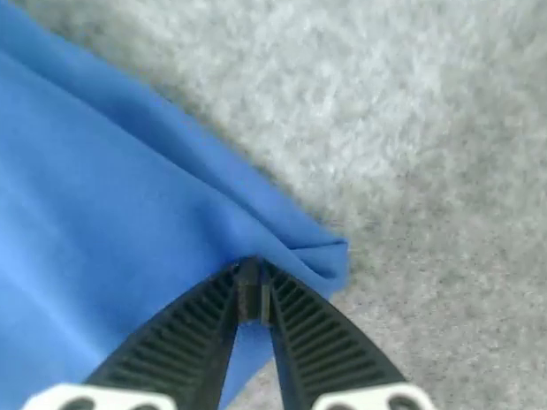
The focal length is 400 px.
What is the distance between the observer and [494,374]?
15.3 centimetres

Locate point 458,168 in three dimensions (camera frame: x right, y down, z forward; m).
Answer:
(0.060, -0.012, 0.127)

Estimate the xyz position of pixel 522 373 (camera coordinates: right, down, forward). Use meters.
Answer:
(0.098, 0.066, 0.153)

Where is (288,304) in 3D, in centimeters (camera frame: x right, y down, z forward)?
(0.4, 2.7, 10.8)

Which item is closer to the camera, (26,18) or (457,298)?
(26,18)

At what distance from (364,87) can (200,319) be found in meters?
0.080

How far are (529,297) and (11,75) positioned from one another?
179mm

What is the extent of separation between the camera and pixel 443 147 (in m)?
0.125

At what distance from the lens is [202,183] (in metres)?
0.118

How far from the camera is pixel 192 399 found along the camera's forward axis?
77 mm

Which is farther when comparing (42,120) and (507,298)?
(507,298)

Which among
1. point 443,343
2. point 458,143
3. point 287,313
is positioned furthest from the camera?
point 443,343

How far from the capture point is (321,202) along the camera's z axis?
0.129m

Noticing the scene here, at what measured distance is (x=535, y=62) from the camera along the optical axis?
0.389 feet

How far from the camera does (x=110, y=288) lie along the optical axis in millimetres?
130

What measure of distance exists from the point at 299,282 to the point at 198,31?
0.251ft

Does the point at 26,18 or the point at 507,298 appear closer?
the point at 26,18

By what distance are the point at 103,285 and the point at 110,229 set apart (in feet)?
0.066

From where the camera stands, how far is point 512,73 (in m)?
0.119

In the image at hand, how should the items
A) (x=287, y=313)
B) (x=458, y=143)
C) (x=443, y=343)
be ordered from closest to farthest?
1. (x=287, y=313)
2. (x=458, y=143)
3. (x=443, y=343)

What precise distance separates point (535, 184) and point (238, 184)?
0.098m

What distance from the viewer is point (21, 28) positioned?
0.105 metres

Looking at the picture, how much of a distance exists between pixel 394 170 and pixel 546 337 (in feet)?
0.303
